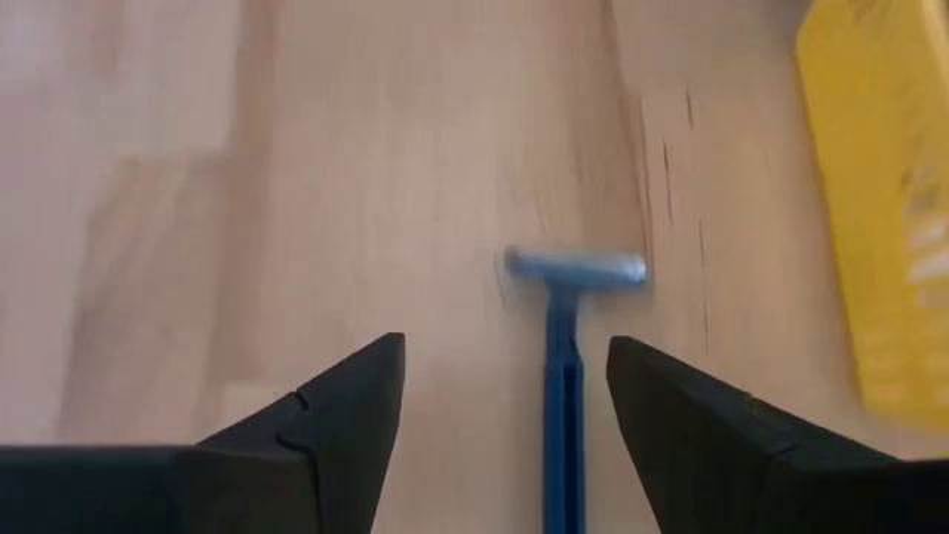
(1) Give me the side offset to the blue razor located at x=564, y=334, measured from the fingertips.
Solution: 1.7 cm right.
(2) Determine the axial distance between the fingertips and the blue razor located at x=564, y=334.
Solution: 3.1 cm.
